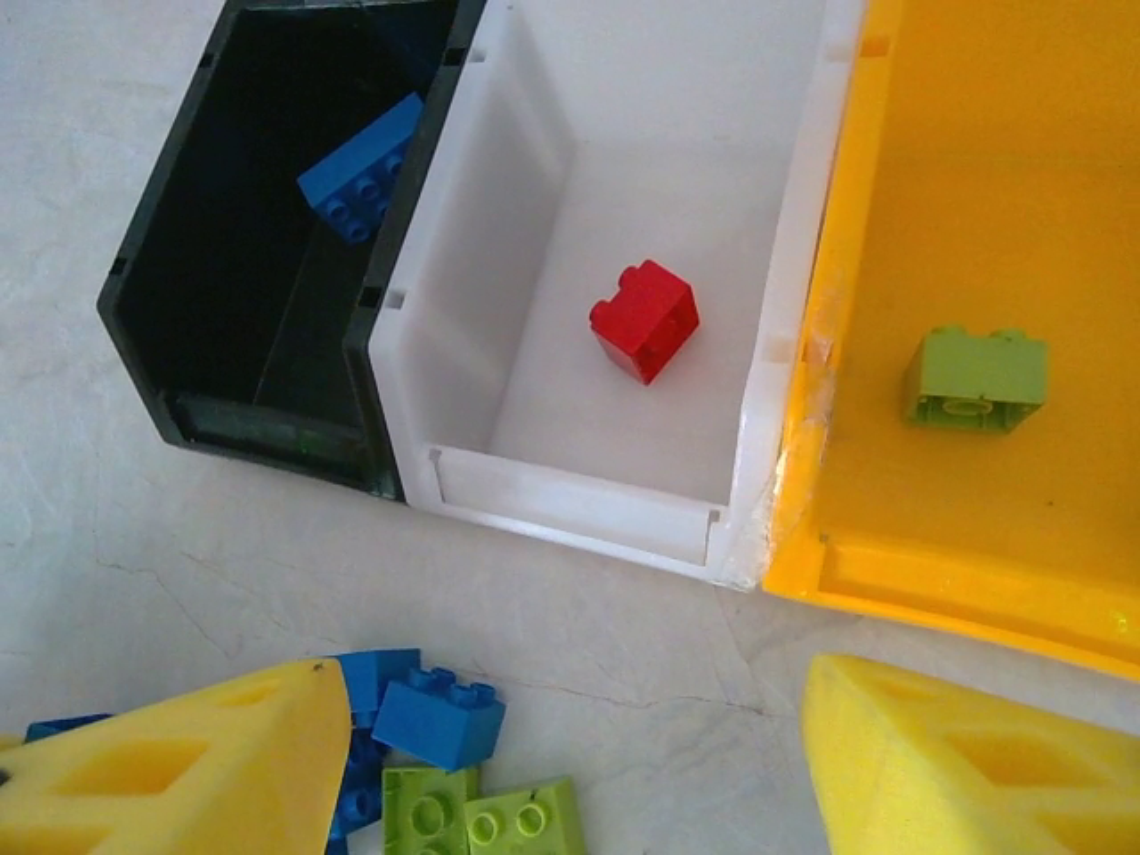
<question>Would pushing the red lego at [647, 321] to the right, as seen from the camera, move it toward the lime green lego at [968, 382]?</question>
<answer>yes</answer>
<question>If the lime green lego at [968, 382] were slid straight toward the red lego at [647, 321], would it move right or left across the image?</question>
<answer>left</answer>
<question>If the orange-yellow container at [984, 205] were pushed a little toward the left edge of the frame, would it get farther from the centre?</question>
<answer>no</answer>
